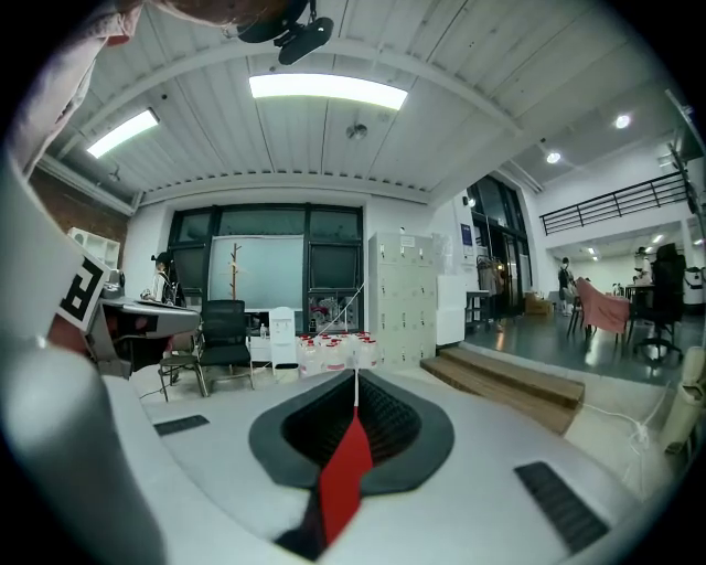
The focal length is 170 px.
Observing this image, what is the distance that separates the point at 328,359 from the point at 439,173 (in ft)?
10.125

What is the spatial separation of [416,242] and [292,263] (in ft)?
6.254

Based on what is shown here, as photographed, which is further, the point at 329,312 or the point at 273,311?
the point at 329,312

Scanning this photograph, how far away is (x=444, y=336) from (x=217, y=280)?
3.611 metres

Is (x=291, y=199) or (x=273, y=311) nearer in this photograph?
(x=273, y=311)

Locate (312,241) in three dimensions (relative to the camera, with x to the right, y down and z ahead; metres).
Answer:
(-0.725, -0.700, 2.580)

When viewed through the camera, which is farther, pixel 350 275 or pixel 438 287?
pixel 350 275

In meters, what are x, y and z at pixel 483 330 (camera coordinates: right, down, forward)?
(2.409, 0.882, 2.651)

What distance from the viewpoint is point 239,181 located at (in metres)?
1.992

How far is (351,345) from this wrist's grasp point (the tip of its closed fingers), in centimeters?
211.0

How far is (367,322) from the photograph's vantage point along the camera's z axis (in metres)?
2.414

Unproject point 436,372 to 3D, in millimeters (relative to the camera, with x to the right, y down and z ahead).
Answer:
(957, 1072, 1763)

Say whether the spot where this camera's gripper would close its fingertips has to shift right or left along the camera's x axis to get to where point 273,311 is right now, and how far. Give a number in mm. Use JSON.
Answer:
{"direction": "left", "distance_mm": 1026}

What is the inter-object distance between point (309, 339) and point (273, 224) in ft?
6.455

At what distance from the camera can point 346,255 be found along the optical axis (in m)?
2.752

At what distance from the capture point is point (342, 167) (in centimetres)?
214.1

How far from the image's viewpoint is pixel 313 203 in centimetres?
262.1

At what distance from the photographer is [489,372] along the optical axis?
1.372m

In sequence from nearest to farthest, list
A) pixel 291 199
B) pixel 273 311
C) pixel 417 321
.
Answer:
pixel 273 311, pixel 417 321, pixel 291 199

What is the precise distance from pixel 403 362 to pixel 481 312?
2.182 m

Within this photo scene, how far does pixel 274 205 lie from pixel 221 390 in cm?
276.0

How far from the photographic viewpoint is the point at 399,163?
6.743 ft

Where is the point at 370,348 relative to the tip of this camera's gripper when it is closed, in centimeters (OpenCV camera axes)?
(15.2, 68.1, 171.9)

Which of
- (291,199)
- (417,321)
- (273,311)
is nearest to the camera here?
(273,311)

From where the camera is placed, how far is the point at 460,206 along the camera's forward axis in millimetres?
3020

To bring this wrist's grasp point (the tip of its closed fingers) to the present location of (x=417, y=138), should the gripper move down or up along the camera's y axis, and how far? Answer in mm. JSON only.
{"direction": "up", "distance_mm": 1842}

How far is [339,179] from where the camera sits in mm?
2365
